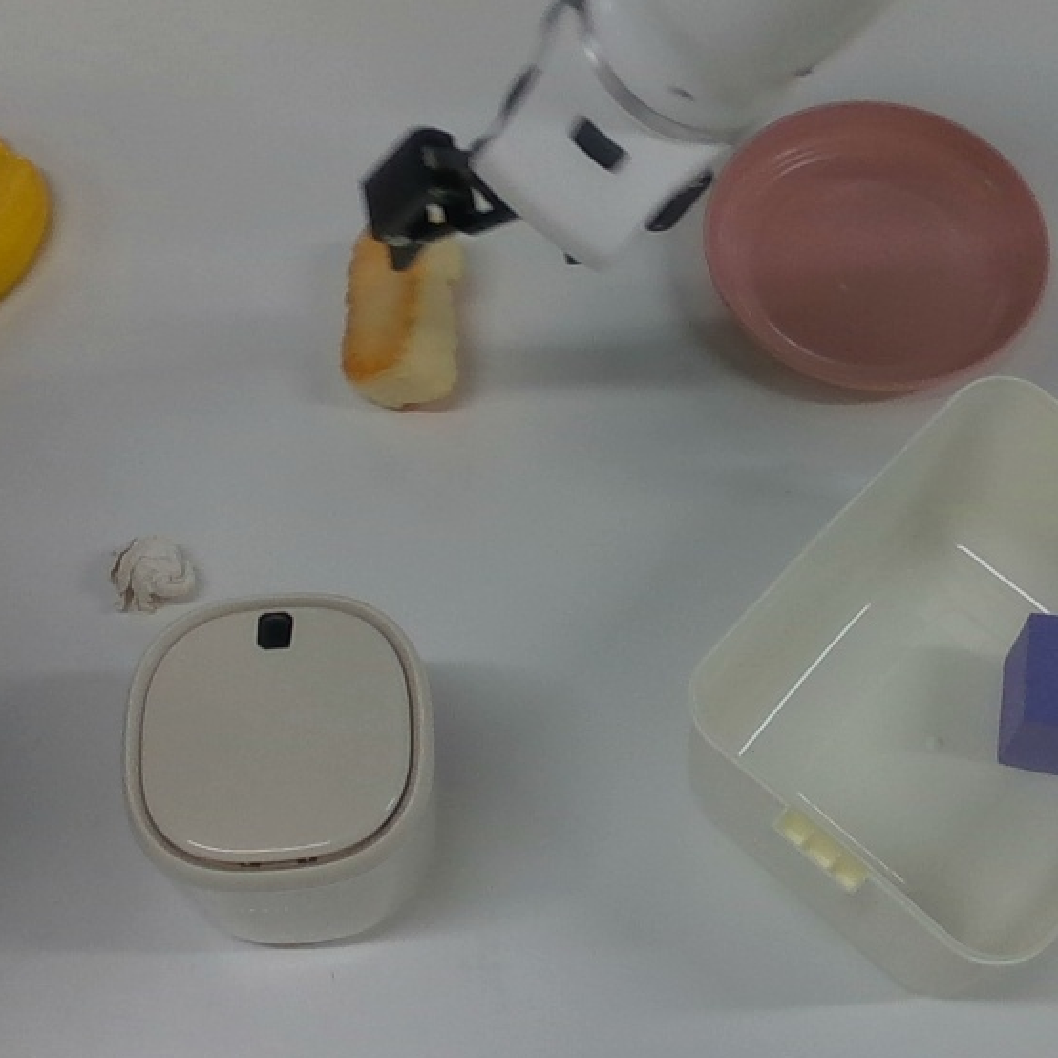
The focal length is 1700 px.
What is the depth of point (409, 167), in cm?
70.6
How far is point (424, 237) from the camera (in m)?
0.754
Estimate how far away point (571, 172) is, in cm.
60.9
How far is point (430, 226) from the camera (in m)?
0.745
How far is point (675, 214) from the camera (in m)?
0.783
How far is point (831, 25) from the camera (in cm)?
55.4
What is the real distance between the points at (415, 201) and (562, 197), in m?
0.123
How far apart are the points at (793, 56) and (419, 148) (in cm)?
18.8
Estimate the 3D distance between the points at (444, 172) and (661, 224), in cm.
13.5
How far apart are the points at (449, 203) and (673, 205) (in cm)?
10.4
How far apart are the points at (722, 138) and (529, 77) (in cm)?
7.5
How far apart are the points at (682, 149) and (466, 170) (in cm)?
12.5
